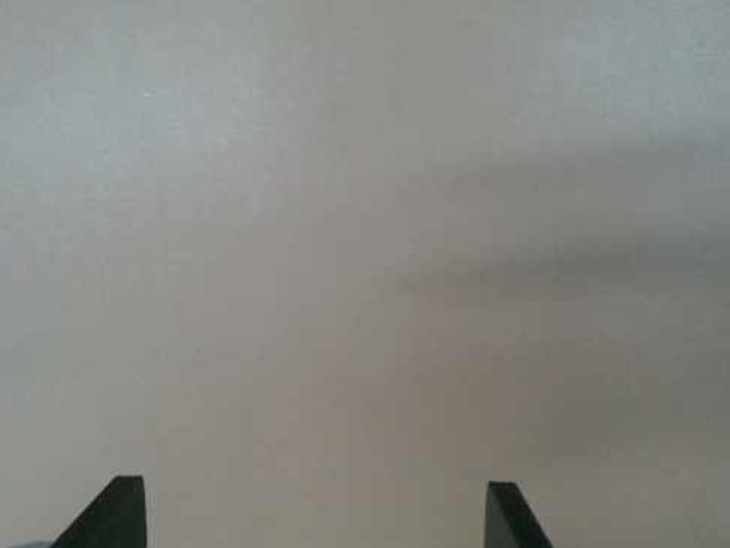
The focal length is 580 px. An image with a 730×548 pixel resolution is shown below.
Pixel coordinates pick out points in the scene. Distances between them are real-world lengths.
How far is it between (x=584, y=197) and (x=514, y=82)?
12.9 cm

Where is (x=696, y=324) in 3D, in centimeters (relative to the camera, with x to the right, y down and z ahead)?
(34.0, 5.2, 59.5)

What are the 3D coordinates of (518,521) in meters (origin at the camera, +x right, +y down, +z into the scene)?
(0.034, 0.055, 0.127)

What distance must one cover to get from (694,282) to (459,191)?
25.9 centimetres

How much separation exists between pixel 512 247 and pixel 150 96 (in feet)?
1.219

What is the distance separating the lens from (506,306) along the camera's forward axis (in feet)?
1.924

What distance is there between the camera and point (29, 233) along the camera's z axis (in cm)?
55.6

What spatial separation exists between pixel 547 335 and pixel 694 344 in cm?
15.6

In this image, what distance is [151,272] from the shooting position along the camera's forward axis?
568 millimetres

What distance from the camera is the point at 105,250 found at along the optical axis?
0.562 meters

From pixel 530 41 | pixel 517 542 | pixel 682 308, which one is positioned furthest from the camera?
pixel 682 308

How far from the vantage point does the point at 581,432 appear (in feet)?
2.033

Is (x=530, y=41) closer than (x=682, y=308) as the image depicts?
Yes

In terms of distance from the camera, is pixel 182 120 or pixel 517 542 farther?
pixel 182 120

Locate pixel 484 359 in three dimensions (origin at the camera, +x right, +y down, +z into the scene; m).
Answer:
(0.123, 0.088, 0.598)

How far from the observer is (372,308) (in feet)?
1.913

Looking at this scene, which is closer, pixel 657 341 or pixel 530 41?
pixel 530 41

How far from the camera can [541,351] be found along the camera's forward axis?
1.963 feet

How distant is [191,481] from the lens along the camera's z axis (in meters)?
0.621

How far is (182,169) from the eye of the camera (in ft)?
1.796

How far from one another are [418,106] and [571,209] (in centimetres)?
17.8

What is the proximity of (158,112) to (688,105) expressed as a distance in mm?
493

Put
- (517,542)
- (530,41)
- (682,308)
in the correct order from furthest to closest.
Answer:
(682,308)
(530,41)
(517,542)
